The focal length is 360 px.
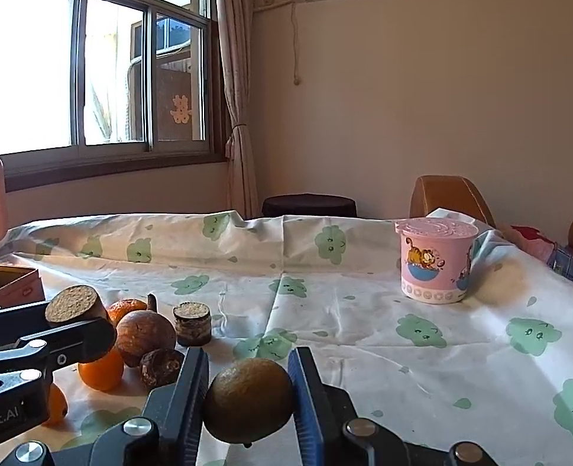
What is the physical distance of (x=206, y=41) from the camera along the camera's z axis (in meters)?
2.30

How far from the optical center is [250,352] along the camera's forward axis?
0.934 ft

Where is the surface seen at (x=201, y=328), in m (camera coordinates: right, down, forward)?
(-0.072, 0.082, 0.297)

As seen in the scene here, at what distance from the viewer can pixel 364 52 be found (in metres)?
2.34

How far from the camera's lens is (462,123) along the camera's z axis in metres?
2.20

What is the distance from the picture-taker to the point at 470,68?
2084mm

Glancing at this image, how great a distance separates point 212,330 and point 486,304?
0.973 ft

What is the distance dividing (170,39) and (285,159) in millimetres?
1226

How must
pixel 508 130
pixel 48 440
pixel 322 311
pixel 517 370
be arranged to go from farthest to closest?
pixel 508 130
pixel 322 311
pixel 517 370
pixel 48 440

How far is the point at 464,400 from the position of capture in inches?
8.59

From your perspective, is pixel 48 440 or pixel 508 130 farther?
pixel 508 130

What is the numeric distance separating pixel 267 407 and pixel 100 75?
6.537 ft

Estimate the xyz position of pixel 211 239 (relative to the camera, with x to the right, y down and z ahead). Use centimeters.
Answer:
(-10.9, 1.0, 52.7)

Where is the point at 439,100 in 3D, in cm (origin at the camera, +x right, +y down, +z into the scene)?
(105.9, -91.2, 222.6)

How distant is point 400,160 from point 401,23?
1014mm

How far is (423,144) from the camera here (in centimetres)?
233.2

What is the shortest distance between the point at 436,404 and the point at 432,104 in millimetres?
2438

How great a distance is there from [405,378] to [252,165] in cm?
243.3

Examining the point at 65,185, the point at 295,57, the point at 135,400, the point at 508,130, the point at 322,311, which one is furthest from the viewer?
the point at 295,57

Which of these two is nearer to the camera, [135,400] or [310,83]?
[135,400]

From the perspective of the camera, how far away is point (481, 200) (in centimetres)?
131.4

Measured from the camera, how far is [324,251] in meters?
0.50

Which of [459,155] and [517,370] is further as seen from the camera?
[459,155]
